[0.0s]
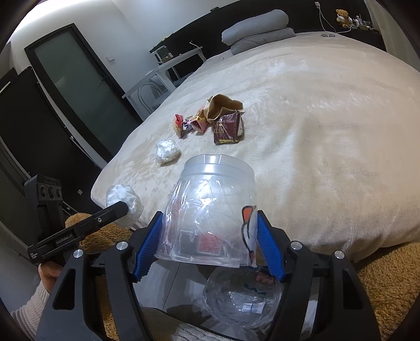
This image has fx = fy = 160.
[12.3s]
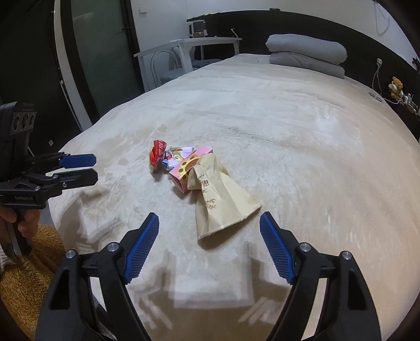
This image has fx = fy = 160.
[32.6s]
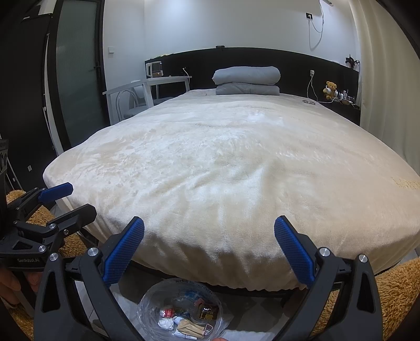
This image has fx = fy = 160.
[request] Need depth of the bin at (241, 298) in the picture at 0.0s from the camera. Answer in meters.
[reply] 0.446 m
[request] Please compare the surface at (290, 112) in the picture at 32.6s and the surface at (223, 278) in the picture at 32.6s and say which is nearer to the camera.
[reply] The surface at (223, 278) in the picture at 32.6s
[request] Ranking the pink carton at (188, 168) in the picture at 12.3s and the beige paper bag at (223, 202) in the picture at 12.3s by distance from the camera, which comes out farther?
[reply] The pink carton
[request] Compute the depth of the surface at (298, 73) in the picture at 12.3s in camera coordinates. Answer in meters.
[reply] 0.710 m
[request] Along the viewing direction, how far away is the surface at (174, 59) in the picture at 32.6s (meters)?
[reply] 1.744 m
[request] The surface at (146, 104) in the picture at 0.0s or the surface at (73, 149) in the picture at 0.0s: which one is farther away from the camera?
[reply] The surface at (146, 104) in the picture at 0.0s
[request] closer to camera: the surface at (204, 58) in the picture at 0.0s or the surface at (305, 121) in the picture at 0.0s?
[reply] The surface at (305, 121) in the picture at 0.0s
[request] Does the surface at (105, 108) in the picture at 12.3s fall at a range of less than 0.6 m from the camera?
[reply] No
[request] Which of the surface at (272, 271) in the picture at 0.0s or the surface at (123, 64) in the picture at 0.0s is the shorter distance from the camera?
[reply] The surface at (272, 271) in the picture at 0.0s
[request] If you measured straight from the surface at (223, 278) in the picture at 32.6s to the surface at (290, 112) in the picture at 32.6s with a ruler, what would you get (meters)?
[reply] 0.698 m
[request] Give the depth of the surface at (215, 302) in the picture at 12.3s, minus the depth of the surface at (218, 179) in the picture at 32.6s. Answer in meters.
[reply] -0.160 m
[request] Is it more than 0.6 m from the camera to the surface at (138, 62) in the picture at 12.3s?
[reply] Yes
